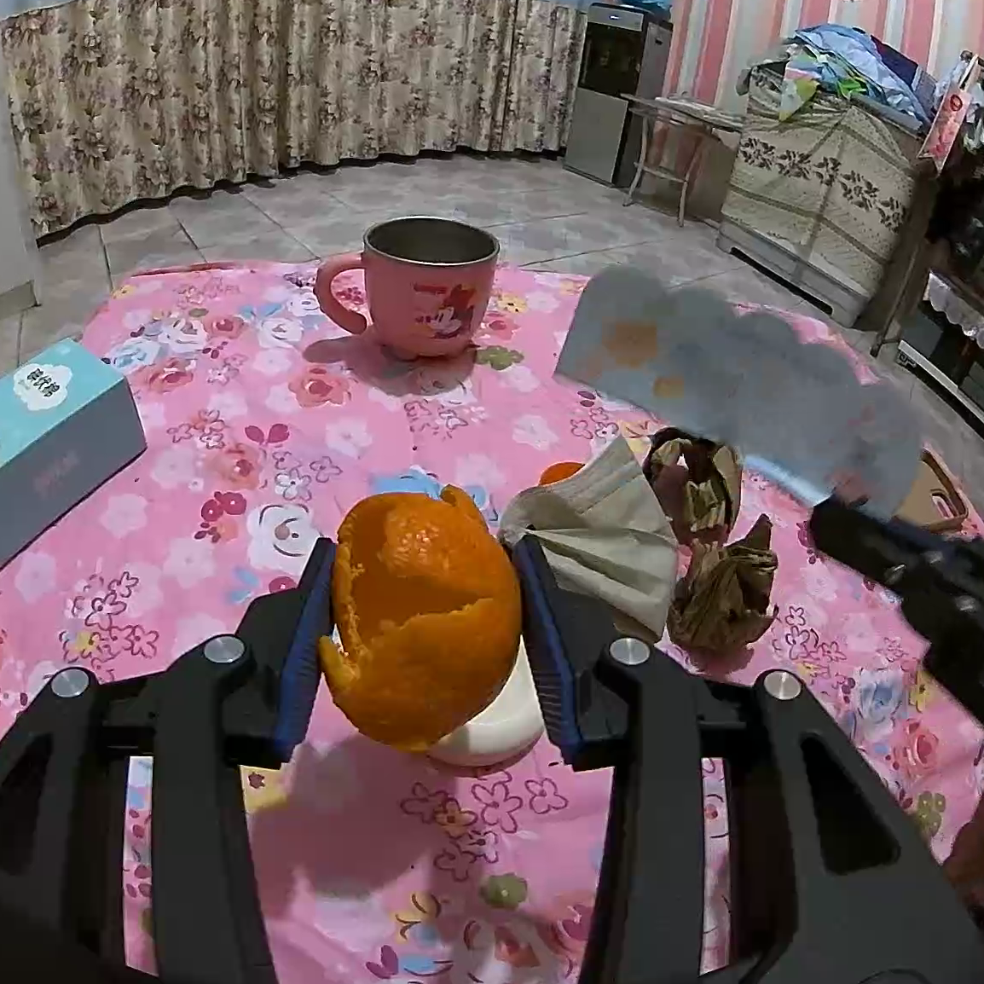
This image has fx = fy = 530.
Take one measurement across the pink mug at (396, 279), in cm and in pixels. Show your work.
True span: about 9.5 cm
Endpoints: (329, 260), (487, 305)
Span in pixels = sqrt((487 - 329)^2 + (305 - 260)^2) = 164 px
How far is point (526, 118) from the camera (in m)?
2.533
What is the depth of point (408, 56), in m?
2.036
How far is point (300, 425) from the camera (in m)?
0.273
